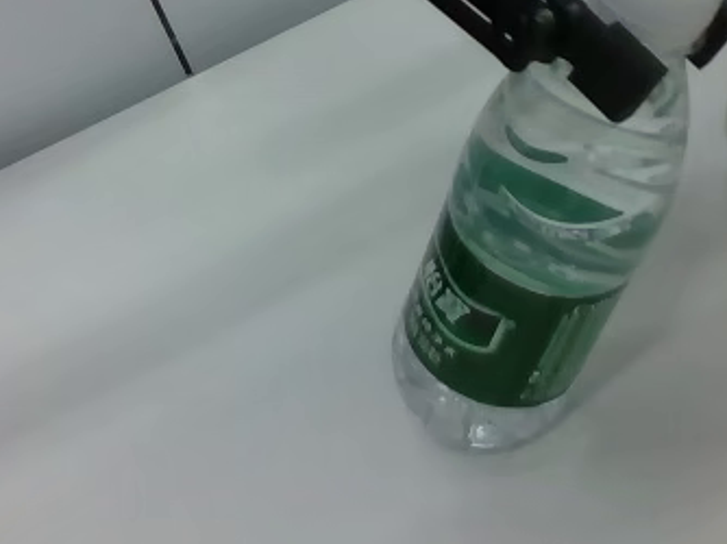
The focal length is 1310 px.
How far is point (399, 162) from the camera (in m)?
0.639
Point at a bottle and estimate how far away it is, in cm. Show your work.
Pixel: (560, 196)
Endpoints: (470, 139), (655, 232)
Span in the image = sqrt((655 - 470)**2 + (232 - 139)**2) = 207 px
Real span ~ 5.8 cm
Distance from the camera = focal length * real span / span in the image = 1310 * 5.8 / 207 = 36.7 cm
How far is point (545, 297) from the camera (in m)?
0.379
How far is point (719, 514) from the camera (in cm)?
37.0
